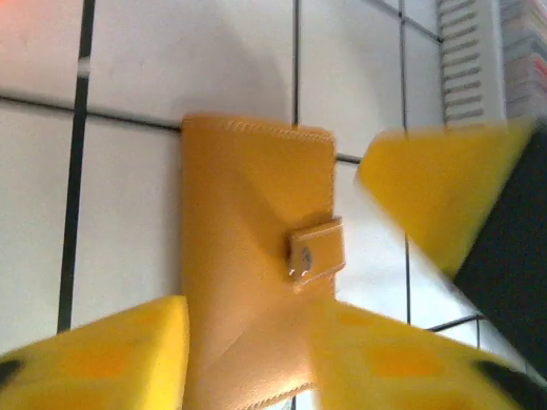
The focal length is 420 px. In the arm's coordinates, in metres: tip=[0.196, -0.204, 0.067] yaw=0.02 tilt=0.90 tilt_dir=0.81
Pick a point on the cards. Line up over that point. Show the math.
Cards: at (531, 17)
Going straight down, the gripper lands at: (128, 286)
Gap right in the image: about 0.238 m
Gap up in the image: about 0.149 m
Image right, in the arm's axes = (cos(yaw), sin(yaw)) = (cos(0.02), sin(0.02)) = (1.000, 0.020)
Image up, in the arm's axes = (-sin(yaw), cos(yaw)) = (-0.020, 1.000)
Move = gap right * image right + gap up * image up = 0.238 * (1.000, 0.020) + 0.149 * (-0.020, 1.000) = (0.235, 0.154) m
Target = tip + move = (0.196, -0.204) + (0.235, 0.154) = (0.431, -0.050) m
Distance to move = sqrt(0.235^2 + 0.154^2) = 0.281 m
Lined up already (within 0.02 m)? 0.281 >= 0.02, so no
